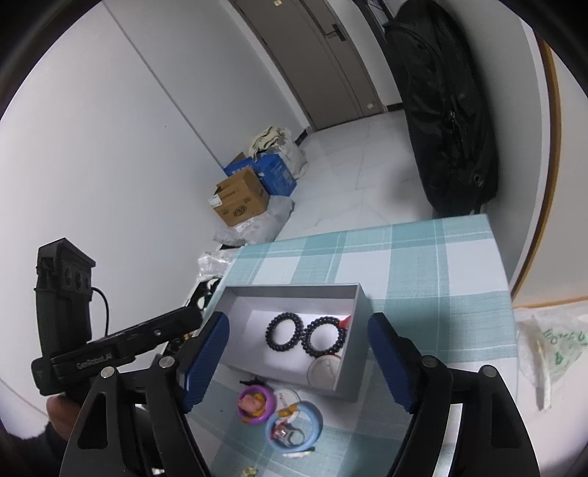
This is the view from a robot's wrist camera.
distance from camera to the point at x=336, y=197, in mm?
=> 1217
is the point at x=339, y=386 nearer to camera compared to the point at x=355, y=174
=> yes
Range to the point at x=171, y=306, in mm?
=> 1014
